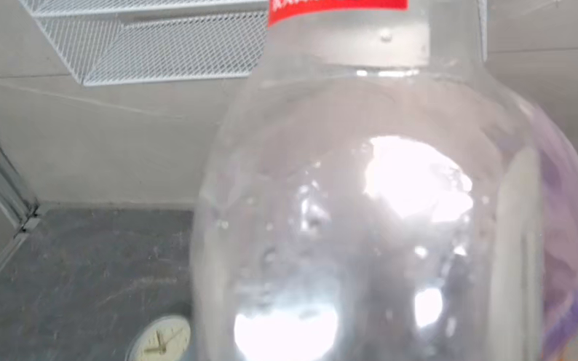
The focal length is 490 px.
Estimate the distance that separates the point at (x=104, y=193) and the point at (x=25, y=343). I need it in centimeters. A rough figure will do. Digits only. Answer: 24
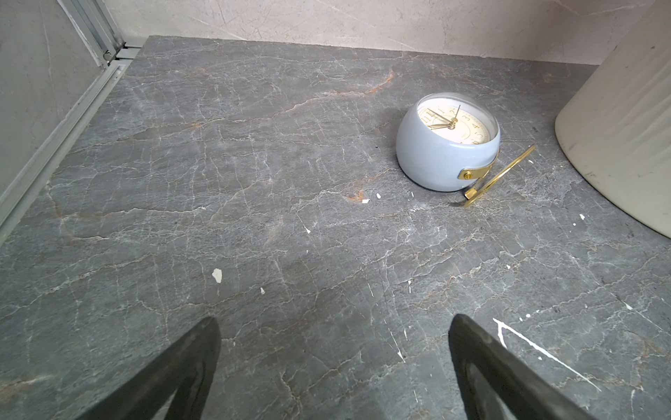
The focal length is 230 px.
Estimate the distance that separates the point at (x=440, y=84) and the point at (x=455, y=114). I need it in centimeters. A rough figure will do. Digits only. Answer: 15
